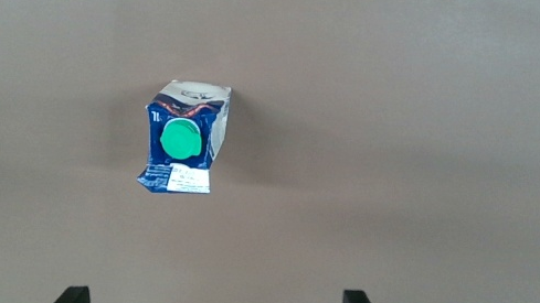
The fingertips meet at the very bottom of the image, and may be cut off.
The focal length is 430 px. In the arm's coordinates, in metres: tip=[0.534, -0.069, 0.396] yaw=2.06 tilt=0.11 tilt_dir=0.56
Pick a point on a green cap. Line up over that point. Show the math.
Green cap: at (181, 140)
Spot straight below the gripper: (235, 122)
Error right in the image ~ -0.041 m
Error up in the image ~ 0.019 m, after correcting for the viewing angle (in raw pixels, the point is below the landing spot)
Image right, in the arm's axes = (cos(yaw), sin(yaw)) = (cos(2.06), sin(2.06)) = (-0.470, 0.883)
Image up, in the arm's axes = (-sin(yaw), cos(yaw)) = (-0.883, -0.470)
Move = error right * image right + error up * image up = -0.041 * (-0.470, 0.883) + 0.019 * (-0.883, -0.470) = (0.002, -0.045) m
New position = tip + move = (0.534, -0.069) + (0.002, -0.045) = (0.536, -0.114) m
Length of the move = sqrt(0.002**2 + (-0.045)**2) = 0.045 m
Already lined up (within 0.02 m)? 0.045 >= 0.02, so no
